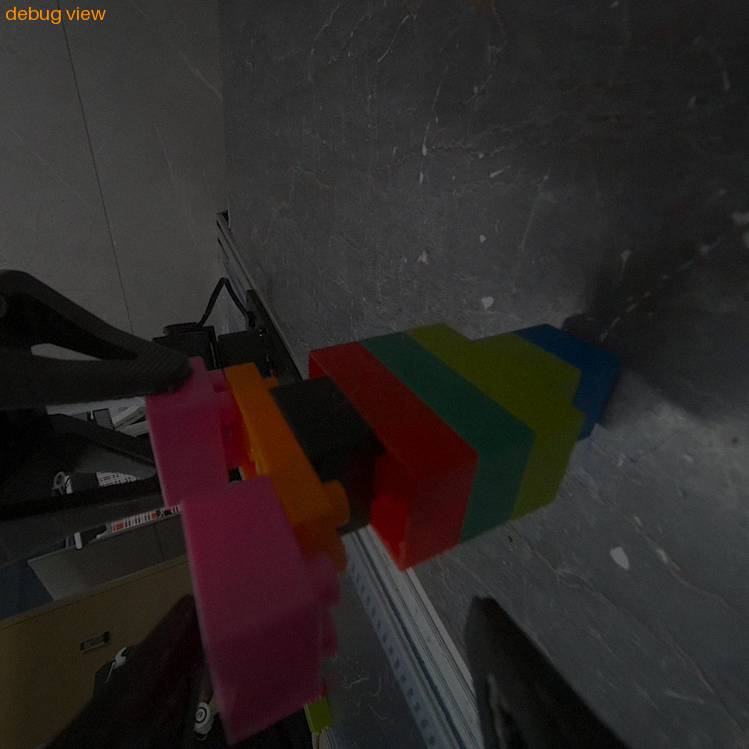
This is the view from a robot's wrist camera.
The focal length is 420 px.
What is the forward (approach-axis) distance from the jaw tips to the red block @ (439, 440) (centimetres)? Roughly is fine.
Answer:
4 centimeters.
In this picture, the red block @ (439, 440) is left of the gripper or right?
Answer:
Right.
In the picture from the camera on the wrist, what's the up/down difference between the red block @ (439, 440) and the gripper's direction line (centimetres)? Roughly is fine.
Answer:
2 centimeters up.
